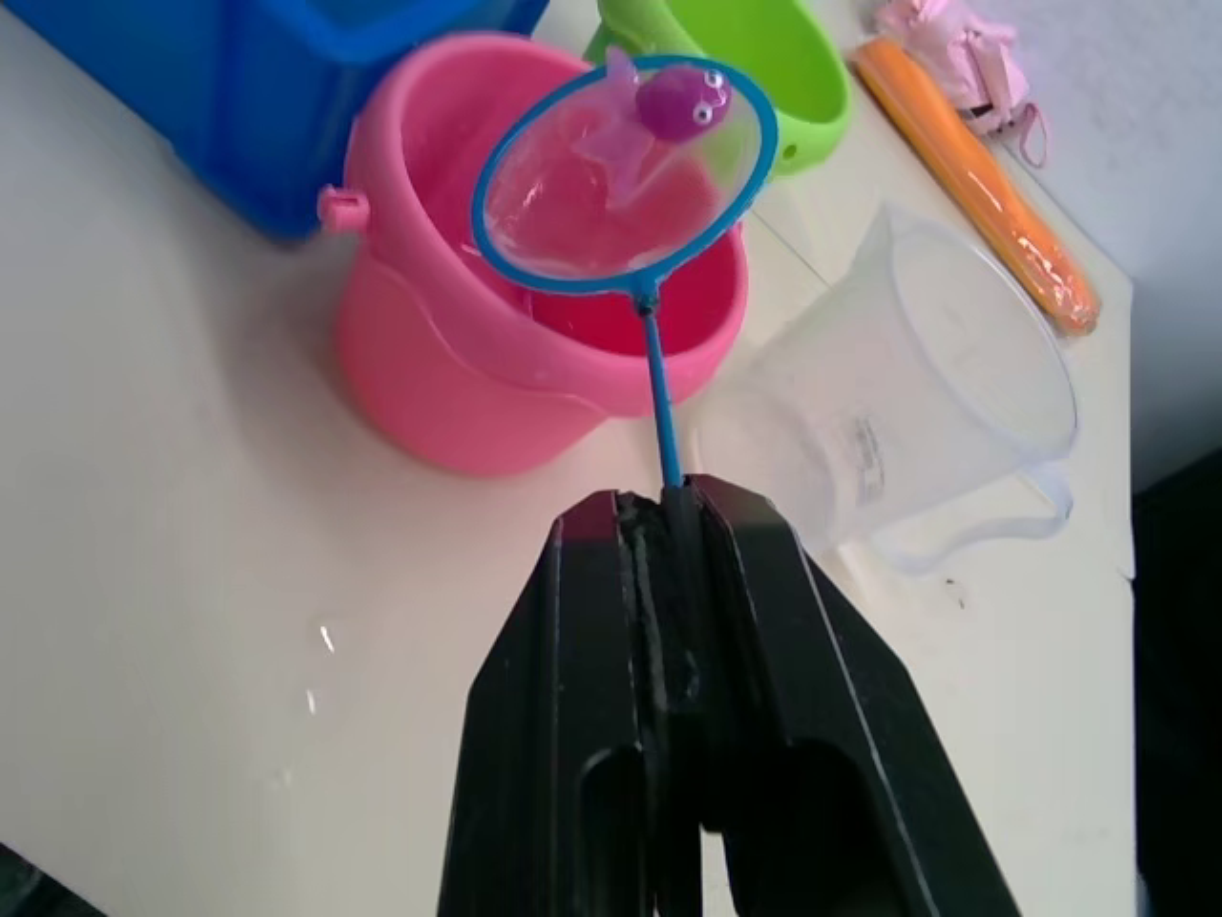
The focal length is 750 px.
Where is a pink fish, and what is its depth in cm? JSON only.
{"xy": [676, 100], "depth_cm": 18.4}
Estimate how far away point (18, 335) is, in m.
0.20
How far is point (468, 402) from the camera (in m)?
0.21
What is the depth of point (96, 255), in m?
0.21
